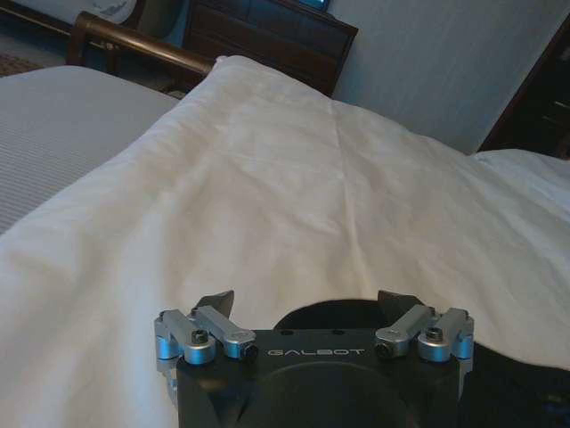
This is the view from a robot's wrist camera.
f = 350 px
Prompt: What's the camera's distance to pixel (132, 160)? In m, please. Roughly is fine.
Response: The camera is 0.39 m from pixel (132, 160).

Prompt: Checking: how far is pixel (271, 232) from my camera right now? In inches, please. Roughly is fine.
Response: Around 14 in.

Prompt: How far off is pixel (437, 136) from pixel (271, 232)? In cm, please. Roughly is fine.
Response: About 328 cm apart.

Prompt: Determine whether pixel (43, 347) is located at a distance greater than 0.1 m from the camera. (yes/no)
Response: Yes.

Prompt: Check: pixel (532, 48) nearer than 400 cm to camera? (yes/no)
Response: Yes.

